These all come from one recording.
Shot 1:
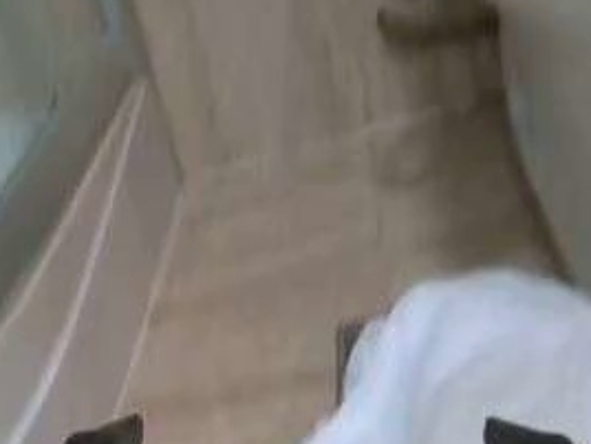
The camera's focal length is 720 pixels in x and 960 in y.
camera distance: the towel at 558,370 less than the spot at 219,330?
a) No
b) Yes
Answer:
b
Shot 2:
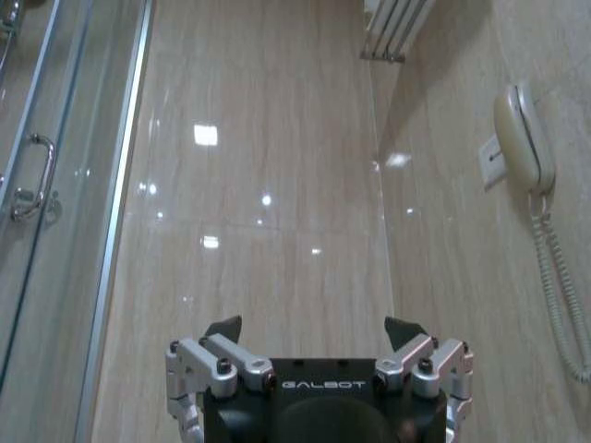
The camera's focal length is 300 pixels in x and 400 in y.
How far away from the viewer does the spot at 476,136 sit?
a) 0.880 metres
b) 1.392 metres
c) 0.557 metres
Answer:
a
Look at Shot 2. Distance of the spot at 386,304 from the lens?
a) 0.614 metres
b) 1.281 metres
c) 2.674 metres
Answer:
b
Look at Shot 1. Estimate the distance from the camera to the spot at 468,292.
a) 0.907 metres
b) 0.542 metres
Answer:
b
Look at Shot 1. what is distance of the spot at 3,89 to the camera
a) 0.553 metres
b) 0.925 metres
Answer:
b
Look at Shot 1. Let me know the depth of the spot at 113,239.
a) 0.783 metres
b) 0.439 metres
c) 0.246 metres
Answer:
a
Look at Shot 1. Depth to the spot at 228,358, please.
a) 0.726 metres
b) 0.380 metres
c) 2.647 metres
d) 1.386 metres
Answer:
a
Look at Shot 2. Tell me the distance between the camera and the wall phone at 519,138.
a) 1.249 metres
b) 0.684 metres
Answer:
b
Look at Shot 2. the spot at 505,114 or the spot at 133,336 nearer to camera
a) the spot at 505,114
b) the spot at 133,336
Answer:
a
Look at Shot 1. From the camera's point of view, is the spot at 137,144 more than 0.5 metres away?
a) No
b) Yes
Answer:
b
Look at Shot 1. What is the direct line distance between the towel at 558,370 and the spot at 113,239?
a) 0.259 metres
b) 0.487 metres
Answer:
b
